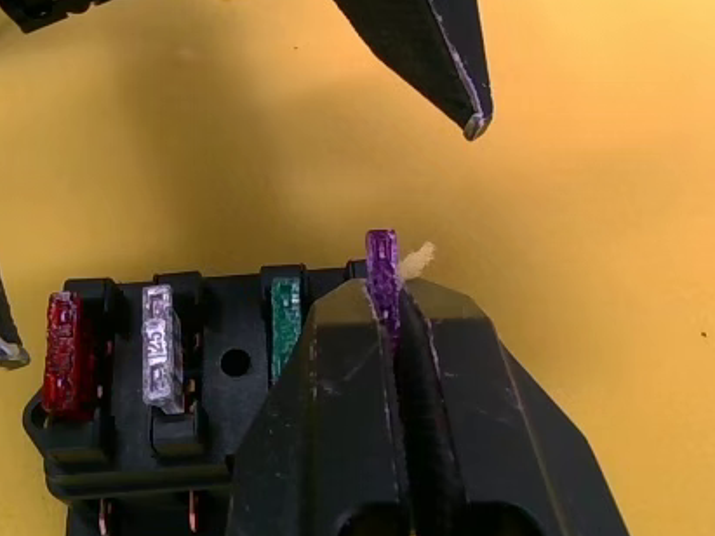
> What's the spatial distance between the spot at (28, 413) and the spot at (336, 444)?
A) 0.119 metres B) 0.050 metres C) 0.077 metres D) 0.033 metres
C
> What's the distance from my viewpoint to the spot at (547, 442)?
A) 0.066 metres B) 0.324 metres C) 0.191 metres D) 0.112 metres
A
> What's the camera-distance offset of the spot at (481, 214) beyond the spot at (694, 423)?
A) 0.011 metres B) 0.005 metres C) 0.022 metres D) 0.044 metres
C
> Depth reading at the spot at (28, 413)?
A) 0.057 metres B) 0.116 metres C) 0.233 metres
B
